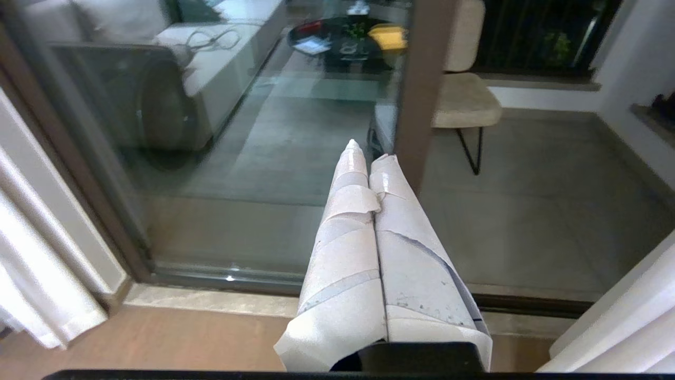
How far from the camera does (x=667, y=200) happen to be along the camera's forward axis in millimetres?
1706

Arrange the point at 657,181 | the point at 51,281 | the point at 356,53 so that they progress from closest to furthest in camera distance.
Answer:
the point at 356,53 → the point at 51,281 → the point at 657,181

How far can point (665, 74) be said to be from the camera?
1818 millimetres

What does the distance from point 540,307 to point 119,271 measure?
5.195ft

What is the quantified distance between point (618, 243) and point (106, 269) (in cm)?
213.0

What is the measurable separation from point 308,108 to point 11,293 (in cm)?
96.5

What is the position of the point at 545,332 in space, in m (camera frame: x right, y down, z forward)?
(0.754, 0.492, 1.228)

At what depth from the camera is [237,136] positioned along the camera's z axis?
34.39 inches

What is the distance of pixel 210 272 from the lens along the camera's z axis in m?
1.27

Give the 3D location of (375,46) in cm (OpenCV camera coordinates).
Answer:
(7.8, -30.8, 69.6)

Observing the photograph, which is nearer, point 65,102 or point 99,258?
point 65,102

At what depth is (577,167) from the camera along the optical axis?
191.2cm

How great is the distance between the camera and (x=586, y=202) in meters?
1.73

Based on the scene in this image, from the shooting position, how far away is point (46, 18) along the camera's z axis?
700mm

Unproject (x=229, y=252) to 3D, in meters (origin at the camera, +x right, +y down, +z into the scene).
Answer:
(-0.379, 0.194, 1.194)

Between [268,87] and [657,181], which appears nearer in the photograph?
[268,87]

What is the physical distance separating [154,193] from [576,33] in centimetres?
246.8

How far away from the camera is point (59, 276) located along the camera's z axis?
40.41 inches

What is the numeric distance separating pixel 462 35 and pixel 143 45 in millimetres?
1737

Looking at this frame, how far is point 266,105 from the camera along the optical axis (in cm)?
80.9

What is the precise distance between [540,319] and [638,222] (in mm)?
849

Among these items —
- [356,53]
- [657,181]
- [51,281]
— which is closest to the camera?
[356,53]

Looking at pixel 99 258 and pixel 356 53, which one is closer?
pixel 356 53
